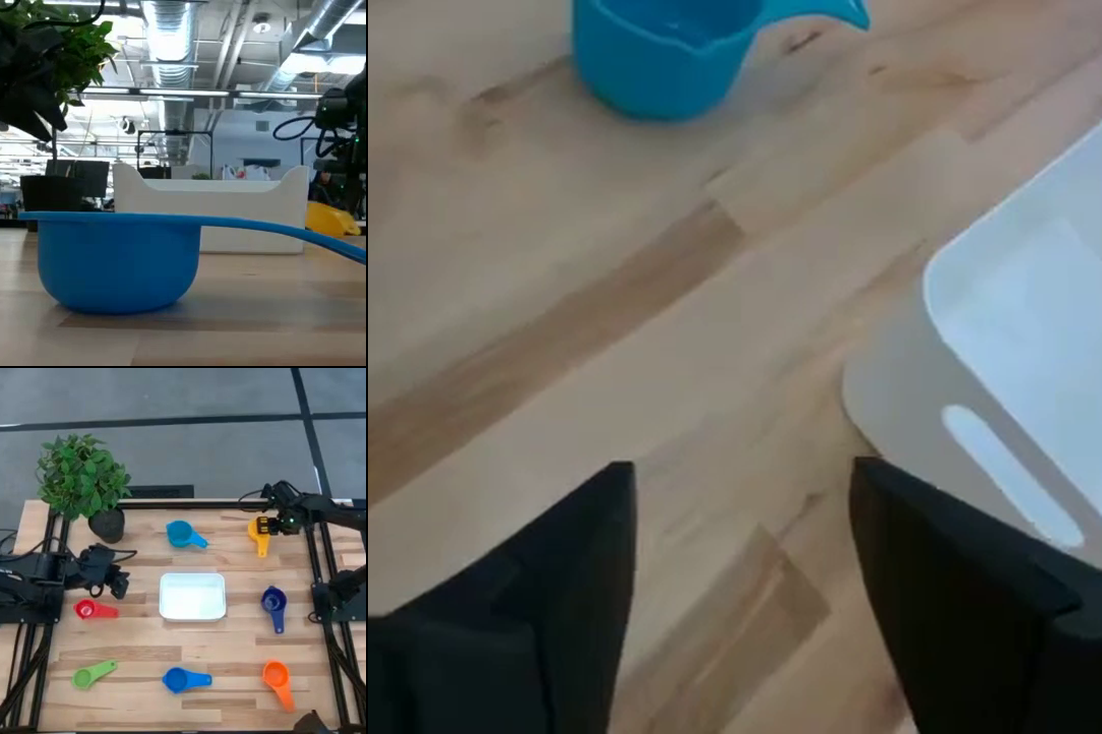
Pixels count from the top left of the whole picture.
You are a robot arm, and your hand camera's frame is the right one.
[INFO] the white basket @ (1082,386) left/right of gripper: right
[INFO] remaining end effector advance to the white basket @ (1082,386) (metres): 0.204
